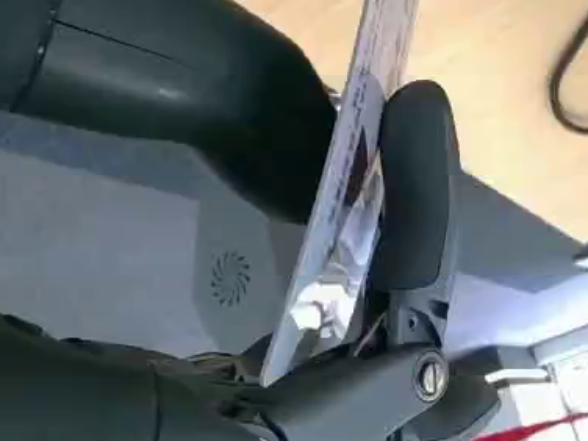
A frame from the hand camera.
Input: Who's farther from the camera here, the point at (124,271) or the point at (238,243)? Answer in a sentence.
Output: In this photo, of the point at (124,271) and the point at (238,243), the more distant one is the point at (124,271).
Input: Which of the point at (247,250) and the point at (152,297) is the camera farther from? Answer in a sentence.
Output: Depth comparison of the point at (247,250) and the point at (152,297): the farther is the point at (152,297).
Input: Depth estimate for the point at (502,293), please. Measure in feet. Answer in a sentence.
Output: From the viewpoint of this photo, the point at (502,293) is 11.9 feet away.
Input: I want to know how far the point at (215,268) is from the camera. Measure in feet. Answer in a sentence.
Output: The point at (215,268) is at a depth of 3.8 feet.
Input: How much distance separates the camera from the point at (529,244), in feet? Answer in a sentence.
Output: The distance between the lens and the point at (529,244) is 9.7 feet.
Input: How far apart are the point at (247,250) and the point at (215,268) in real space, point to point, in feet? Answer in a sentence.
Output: The distance of the point at (247,250) from the point at (215,268) is about 0.3 feet.
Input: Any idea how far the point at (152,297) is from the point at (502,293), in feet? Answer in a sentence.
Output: The point at (502,293) lies at a distance from the point at (152,297) of about 6.4 feet.
